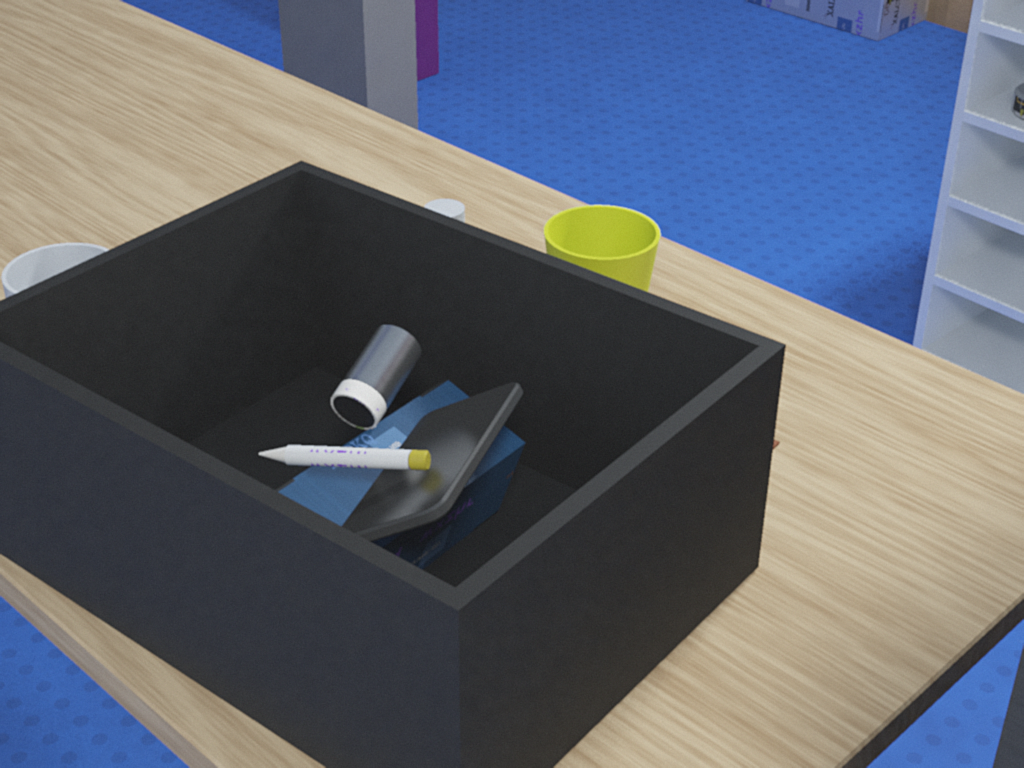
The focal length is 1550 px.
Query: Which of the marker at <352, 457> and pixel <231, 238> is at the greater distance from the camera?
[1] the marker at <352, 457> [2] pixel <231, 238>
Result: [2] pixel <231, 238>
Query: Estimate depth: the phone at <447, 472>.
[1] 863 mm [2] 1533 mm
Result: [1] 863 mm
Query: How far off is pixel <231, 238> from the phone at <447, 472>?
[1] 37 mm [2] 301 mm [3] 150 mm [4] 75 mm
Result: [2] 301 mm
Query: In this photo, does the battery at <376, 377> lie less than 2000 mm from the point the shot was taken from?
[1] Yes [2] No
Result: [1] Yes
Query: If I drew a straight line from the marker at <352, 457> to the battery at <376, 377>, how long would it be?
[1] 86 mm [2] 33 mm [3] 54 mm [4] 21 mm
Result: [1] 86 mm
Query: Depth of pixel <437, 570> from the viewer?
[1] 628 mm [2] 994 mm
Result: [2] 994 mm
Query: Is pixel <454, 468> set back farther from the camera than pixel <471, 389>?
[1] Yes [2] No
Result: [2] No
